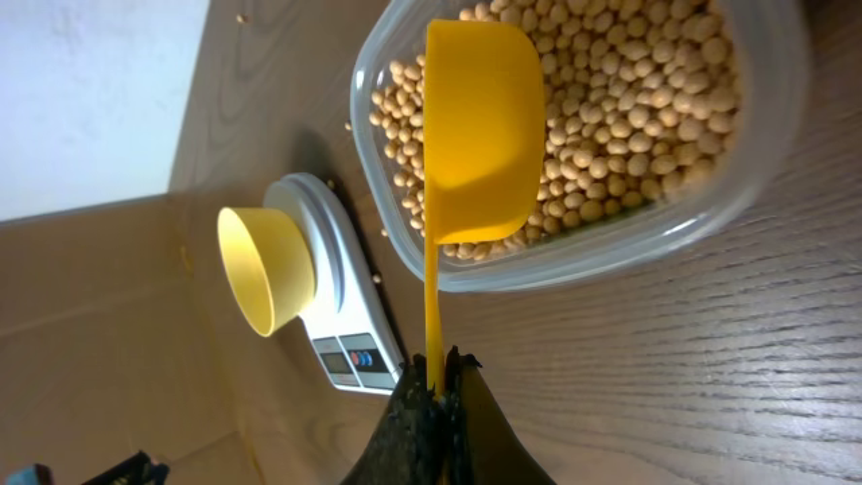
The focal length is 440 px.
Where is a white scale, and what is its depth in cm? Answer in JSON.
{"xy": [345, 322], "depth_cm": 39.5}
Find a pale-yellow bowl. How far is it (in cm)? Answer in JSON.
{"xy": [261, 241], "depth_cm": 34.6}
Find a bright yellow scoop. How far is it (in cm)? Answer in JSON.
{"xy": [482, 68], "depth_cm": 10.7}
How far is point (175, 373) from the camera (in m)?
1.007
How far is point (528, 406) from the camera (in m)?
0.275
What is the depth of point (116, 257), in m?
0.991
